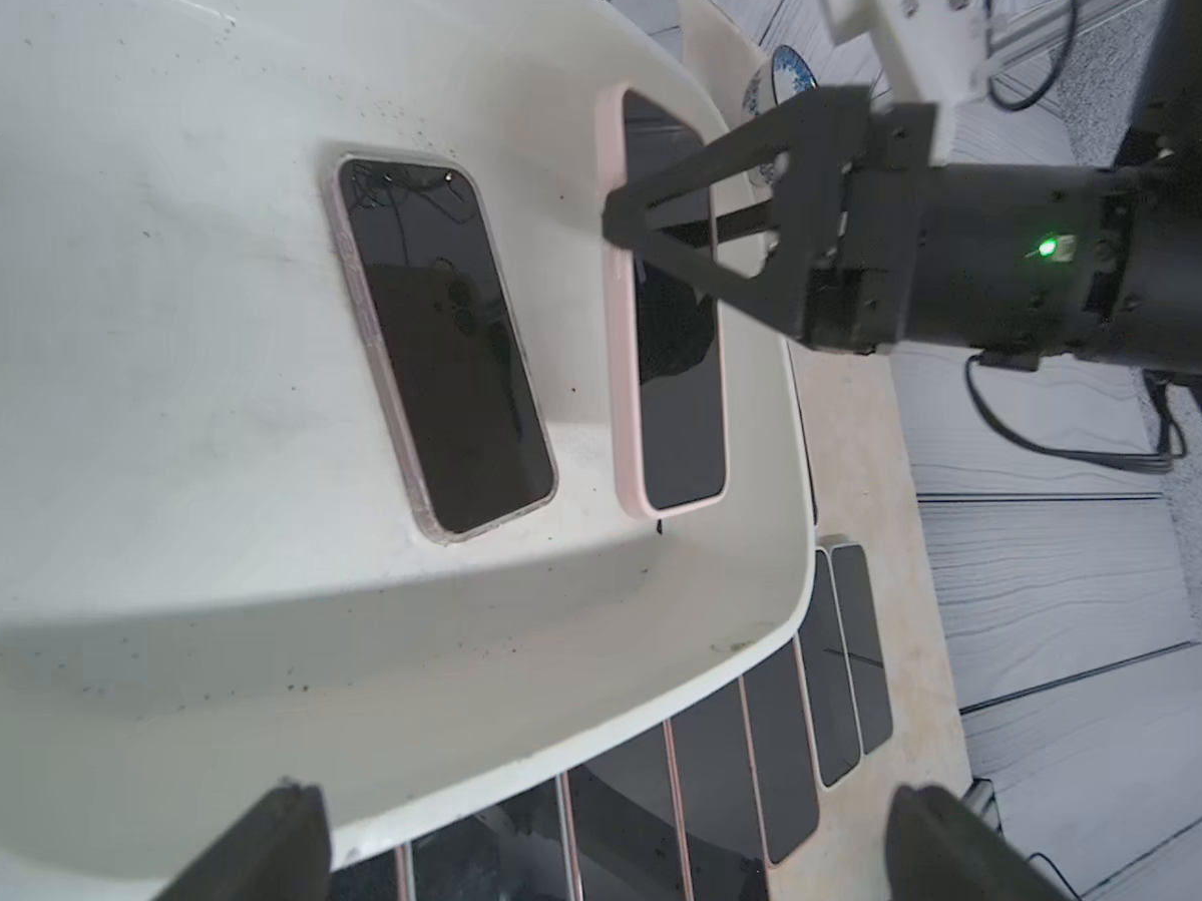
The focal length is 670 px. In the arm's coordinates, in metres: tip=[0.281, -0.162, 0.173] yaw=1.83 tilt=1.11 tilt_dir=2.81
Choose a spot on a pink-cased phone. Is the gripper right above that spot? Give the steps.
Pink-cased phone: pixel (674, 413)
Where the gripper would land: (199, 753)
Error right in the picture ≈ 0.117 m
Error up in the picture ≈ 0.106 m
Picture right, in the arm's axes = (cos(yaw), sin(yaw)) = (cos(1.83), sin(1.83)) = (-0.256, 0.967)
Picture up, in the arm's axes = (-sin(yaw), cos(yaw)) = (-0.967, -0.256)
Move = error right × picture right + error up × picture up = 0.117 × (-0.256, 0.967) + 0.106 × (-0.967, -0.256) = (-0.132, 0.086) m
Goal = tip + move = (0.281, -0.162) + (-0.132, 0.086) = (0.149, -0.076) m
Distance to move = √((-0.132)² + 0.086²) = 0.158 m
Lined up (within 0.02 m)? 0.158 ≥ 0.02, so no
